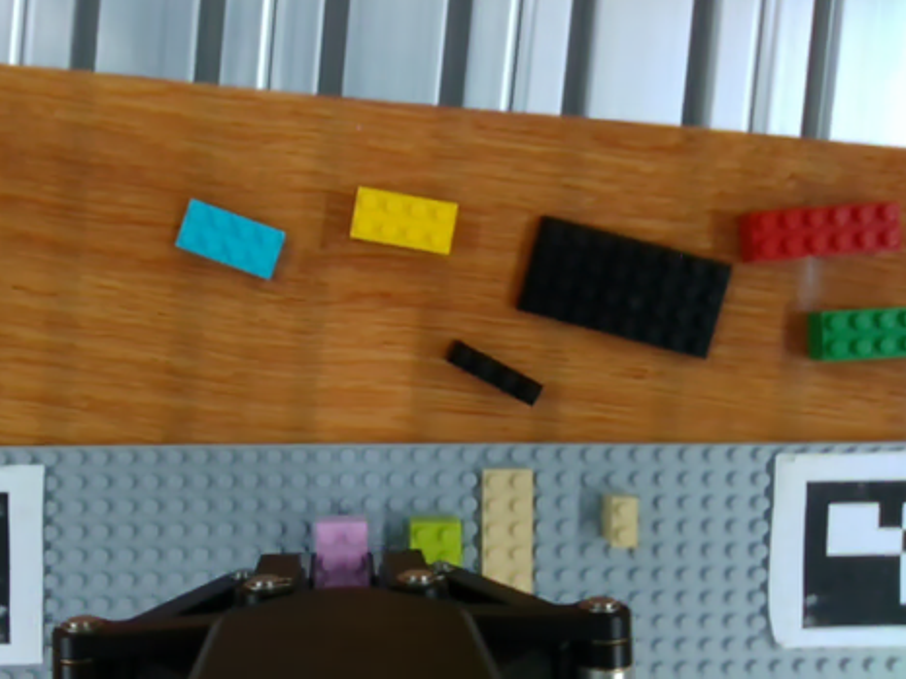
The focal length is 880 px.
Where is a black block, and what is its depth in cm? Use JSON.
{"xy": [615, 283], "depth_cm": 28.4}
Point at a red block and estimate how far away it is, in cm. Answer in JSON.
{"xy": [838, 230], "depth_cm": 27.9}
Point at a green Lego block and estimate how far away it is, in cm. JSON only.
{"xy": [856, 335], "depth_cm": 28.1}
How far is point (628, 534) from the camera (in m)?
0.278
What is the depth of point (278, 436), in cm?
28.9
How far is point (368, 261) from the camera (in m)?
0.288
